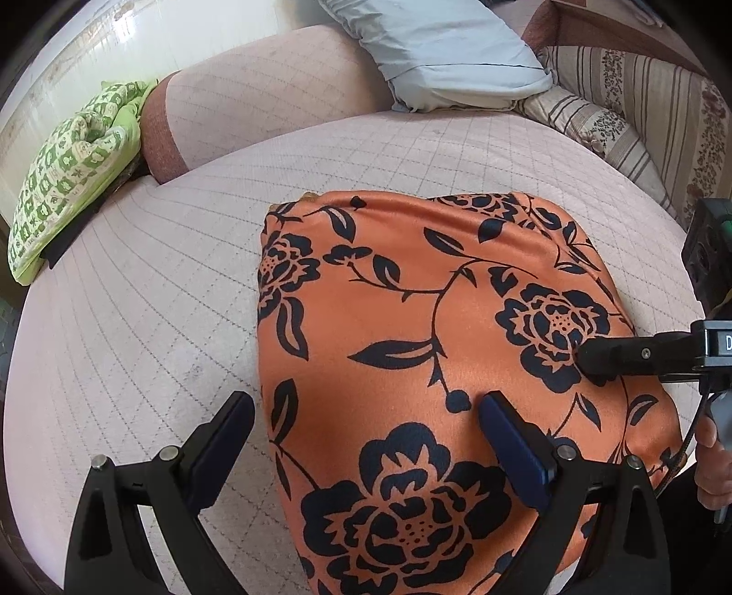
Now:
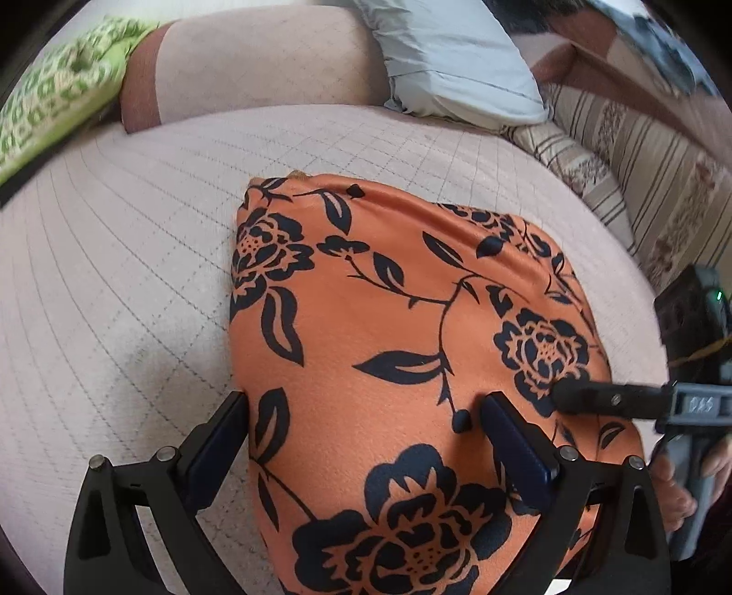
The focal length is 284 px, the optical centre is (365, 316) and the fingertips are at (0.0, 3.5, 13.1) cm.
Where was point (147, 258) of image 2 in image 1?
[194, 291]
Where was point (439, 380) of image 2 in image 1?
[430, 363]
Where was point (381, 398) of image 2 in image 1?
[373, 382]
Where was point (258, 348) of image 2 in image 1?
[274, 349]
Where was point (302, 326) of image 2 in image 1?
[308, 327]
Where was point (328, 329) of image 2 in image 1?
[329, 328]
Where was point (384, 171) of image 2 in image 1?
[396, 175]
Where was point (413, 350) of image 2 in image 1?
[405, 338]
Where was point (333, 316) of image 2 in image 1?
[331, 314]
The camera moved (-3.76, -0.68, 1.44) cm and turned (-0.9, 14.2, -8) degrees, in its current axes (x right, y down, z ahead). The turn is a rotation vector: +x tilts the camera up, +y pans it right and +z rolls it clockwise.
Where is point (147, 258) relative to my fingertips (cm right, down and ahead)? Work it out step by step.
In image 1: (194, 291)
Lens distortion: too large to triangulate
Depth ≈ 18.8 cm
Right of the camera ≈ -18.8 cm
Down from the camera ≈ -5.0 cm
Offset = (right, down, depth) − fingertips = (-18.8, -5.0, 18.8) − (0.0, 3.5, 13.1) = (-18.8, -8.5, 5.7) cm
Would the fingertips close on that exact spot? no
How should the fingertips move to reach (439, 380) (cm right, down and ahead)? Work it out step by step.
In image 1: (430, 363)
Lens distortion: small
Corrected for the turn = (430, 363) rotated by (0.9, -14.2, 8) degrees = (352, 361)
Disparity in x = 352 − 439 = -87 px
Pixels from centre = 352 − 365 = -13 px
Depth = (focal length × move right − pixels from centre × move ahead) ÷ disparity = (284 × (-3.76) − (-13) × 1.44) ÷ (-87) = (-1067.84 − (-18.72)) ÷ (-87) = -1049.12 ÷ (-87) = 12.1 cm
Right of the camera ≈ 3.3 cm
Down from the camera ≈ 2.8 cm
Offset = (right, down, depth) − fingertips = (3.3, 2.8, 12.1) − (0.0, 3.5, 13.1) = (3.3, -0.7, -1.0) cm
Would the fingertips close on that exact spot? maybe
